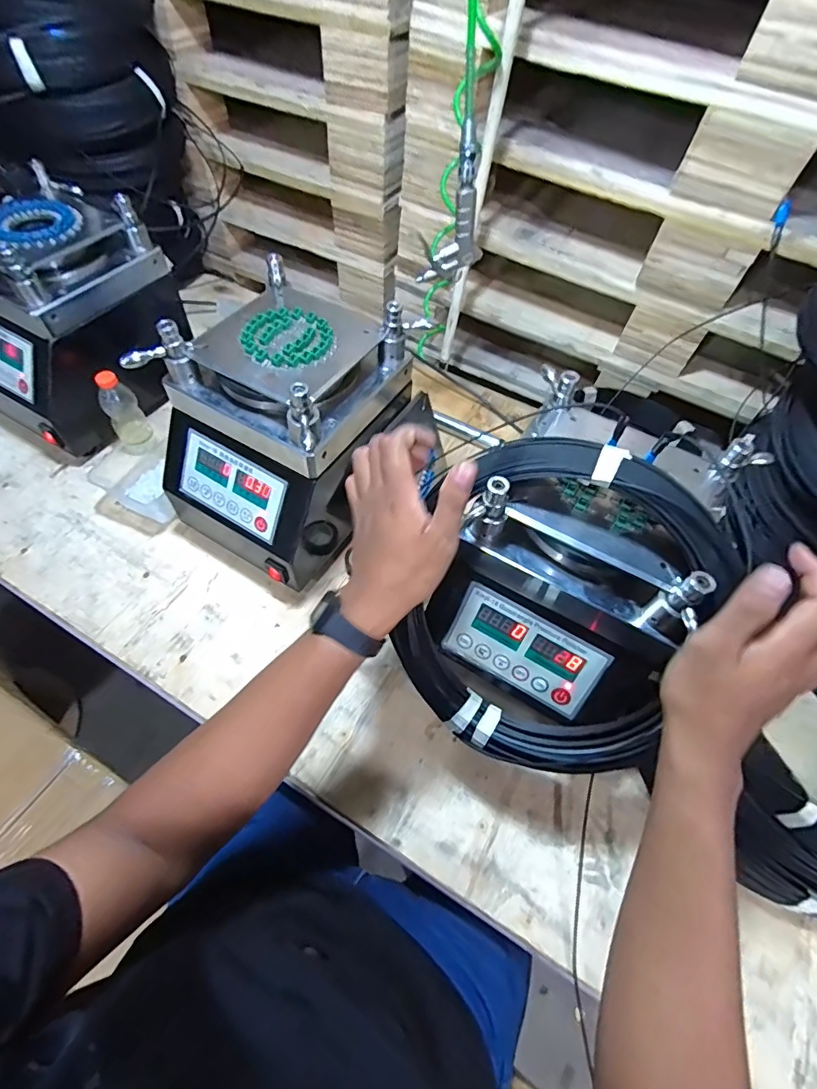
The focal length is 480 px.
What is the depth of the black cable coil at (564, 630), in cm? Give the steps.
Endpoints: (641, 458), (492, 756)
True span ≈ 30.6 cm
Apparent span = √((641 - 492)² + (756 - 458)²) = 333 px
Depth = focal length · true span / apparent span = 480 · 30.6 / 333 = 44.1 cm
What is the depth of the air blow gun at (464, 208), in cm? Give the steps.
Endpoints: (471, 119), (422, 283)
True span ≈ 22.2 cm
Apparent span = √((471 - 422)² + (283 - 119)²) = 171 px
Depth = focal length · true span / apparent span = 480 · 22.2 / 171 = 62.3 cm
